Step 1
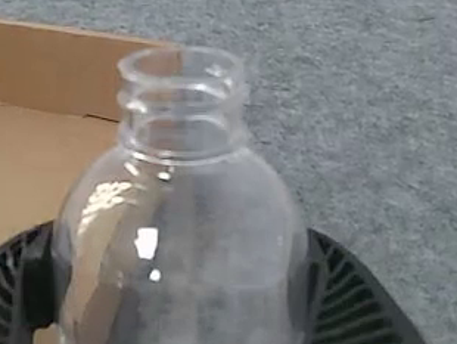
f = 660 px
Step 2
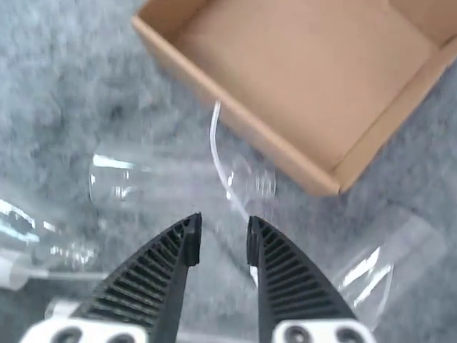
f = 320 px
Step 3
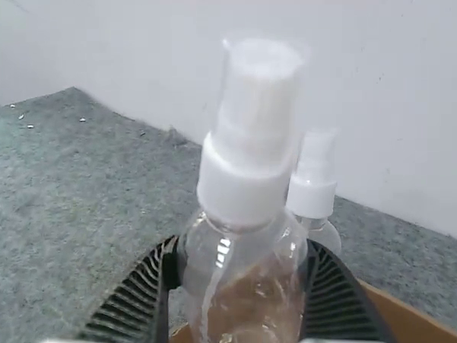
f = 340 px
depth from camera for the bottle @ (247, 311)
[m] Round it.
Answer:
0.10 metres
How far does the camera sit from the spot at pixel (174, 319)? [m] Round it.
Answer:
0.24 metres
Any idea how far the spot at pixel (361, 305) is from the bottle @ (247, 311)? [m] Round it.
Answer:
0.03 metres
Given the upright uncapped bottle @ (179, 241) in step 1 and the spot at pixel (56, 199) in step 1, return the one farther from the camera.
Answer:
the spot at pixel (56, 199) in step 1
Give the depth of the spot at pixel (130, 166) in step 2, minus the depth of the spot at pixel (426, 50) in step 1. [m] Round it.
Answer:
-0.17 metres
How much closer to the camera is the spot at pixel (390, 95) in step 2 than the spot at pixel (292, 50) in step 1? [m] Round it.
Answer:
0.16 metres
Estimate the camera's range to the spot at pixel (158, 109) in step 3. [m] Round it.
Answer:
0.48 metres
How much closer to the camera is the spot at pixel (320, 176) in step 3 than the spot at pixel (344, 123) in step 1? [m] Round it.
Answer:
0.19 metres
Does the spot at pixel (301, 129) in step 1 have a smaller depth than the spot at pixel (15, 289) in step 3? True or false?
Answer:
false
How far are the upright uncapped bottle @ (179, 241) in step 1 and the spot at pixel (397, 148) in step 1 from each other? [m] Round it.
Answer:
0.25 metres
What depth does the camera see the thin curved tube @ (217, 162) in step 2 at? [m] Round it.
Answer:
0.23 metres
